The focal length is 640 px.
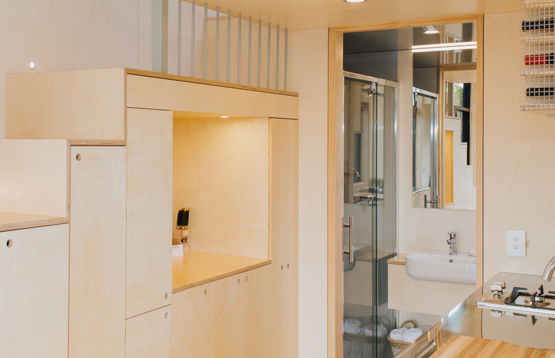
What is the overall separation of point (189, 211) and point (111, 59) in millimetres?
874

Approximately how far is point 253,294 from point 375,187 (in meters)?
1.67

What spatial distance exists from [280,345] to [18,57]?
76.7 inches

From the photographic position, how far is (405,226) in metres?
4.87

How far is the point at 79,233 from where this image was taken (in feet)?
6.58

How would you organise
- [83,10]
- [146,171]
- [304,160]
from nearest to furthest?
1. [146,171]
2. [83,10]
3. [304,160]

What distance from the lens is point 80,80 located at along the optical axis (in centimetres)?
220

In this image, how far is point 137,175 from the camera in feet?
7.46

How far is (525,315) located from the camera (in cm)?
236

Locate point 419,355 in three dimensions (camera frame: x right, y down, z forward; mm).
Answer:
(401, 503, 1904)

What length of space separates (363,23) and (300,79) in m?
0.47

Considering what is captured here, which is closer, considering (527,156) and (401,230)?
(527,156)

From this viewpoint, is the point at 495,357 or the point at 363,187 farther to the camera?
the point at 363,187

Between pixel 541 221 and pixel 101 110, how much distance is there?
198cm

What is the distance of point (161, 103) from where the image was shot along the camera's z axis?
7.74ft

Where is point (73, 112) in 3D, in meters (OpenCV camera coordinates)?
(-0.73, -0.24, 2.21)

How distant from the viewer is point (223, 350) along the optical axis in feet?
9.33

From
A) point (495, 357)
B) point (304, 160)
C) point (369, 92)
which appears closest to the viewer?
point (495, 357)

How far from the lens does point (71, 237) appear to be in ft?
6.45

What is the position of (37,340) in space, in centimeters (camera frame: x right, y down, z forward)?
(-71, 48, 184)

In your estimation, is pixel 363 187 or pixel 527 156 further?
pixel 363 187

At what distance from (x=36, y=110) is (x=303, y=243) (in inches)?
67.2

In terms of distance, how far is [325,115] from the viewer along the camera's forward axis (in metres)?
3.45
